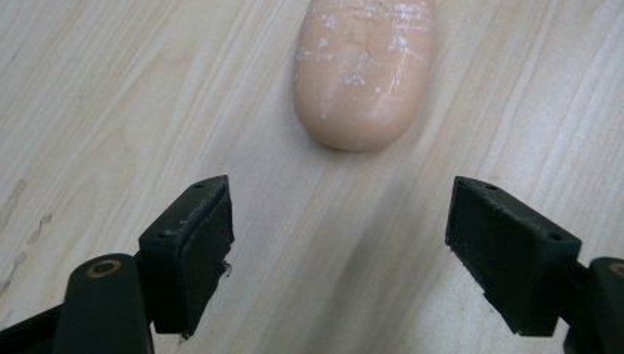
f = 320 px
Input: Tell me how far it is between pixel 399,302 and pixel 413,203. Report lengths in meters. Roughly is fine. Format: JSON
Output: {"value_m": 0.04}
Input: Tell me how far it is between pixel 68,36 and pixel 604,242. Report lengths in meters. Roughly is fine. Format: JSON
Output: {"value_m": 0.29}
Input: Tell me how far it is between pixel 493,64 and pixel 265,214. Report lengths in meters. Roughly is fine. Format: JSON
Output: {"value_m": 0.13}
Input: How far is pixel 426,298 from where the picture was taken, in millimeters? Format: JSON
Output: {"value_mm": 135}
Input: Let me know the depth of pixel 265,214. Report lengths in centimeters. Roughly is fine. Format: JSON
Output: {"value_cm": 15}
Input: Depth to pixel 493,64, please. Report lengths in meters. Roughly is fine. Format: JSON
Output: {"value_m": 0.15}
